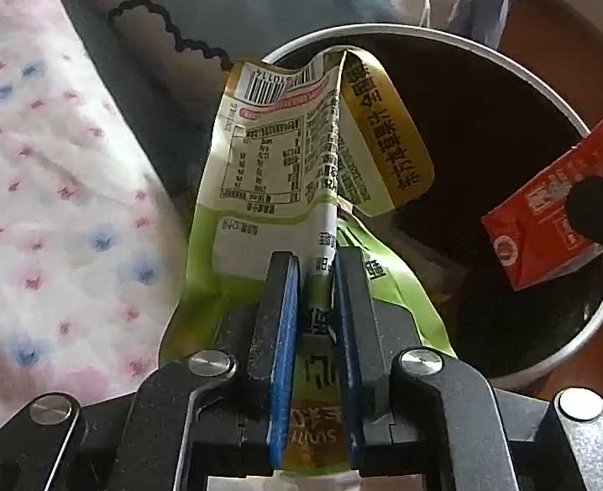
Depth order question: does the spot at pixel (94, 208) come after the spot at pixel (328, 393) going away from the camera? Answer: Yes
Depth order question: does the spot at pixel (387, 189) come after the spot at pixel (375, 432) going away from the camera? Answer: Yes
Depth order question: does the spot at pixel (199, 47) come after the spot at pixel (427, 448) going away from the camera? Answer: Yes
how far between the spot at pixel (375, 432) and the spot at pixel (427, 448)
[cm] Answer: 0.8 cm
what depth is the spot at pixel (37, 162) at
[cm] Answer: 21.0 cm
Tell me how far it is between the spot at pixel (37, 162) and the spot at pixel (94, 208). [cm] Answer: 3.9 cm
